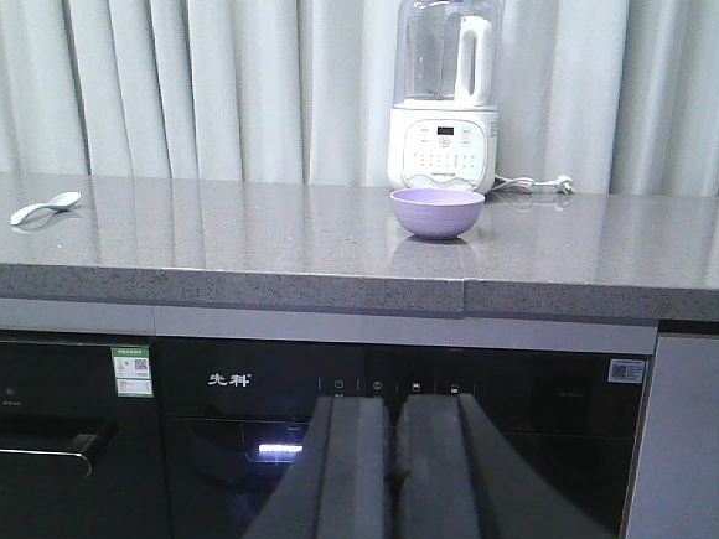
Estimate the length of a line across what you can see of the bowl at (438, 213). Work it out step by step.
Physical span ≈ 11.7 cm
Endpoints: (394, 213), (479, 213)
Span in pixels = 479 − 394 = 85 px
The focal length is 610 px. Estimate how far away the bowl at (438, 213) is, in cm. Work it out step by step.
Distance from the camera = focal length × physical span / span in pixels = 610 × 11.7 / 85 = 84.0 cm
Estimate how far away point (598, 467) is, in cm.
77.9
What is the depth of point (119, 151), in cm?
132.9
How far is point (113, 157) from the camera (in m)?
1.335
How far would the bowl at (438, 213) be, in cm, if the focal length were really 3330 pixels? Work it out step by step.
Distance from the camera = focal length × physical span / span in pixels = 3330 × 11.7 / 85 = 458.4 cm
